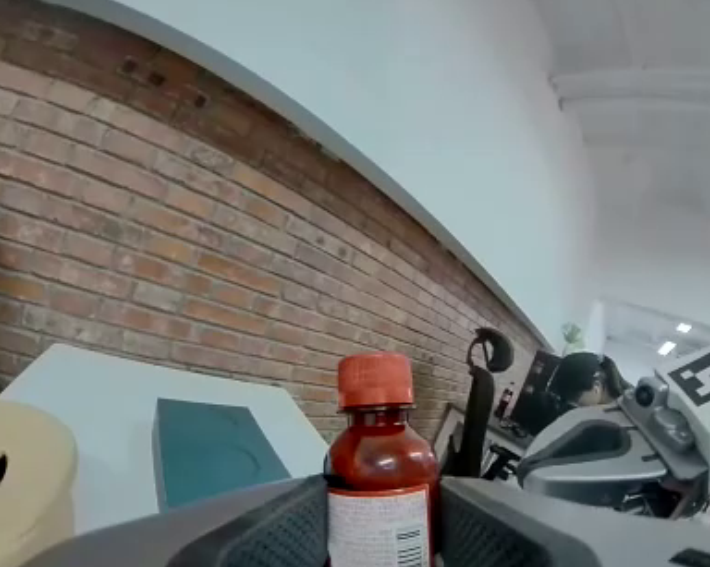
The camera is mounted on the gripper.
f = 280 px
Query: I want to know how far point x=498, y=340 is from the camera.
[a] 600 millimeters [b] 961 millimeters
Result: [b]
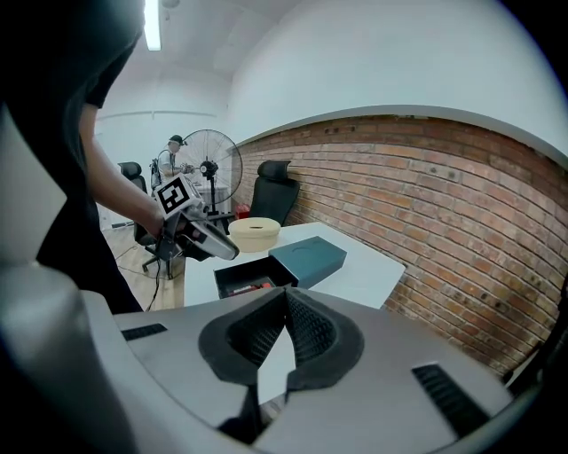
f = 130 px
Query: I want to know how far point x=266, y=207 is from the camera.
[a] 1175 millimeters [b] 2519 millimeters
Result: [a]
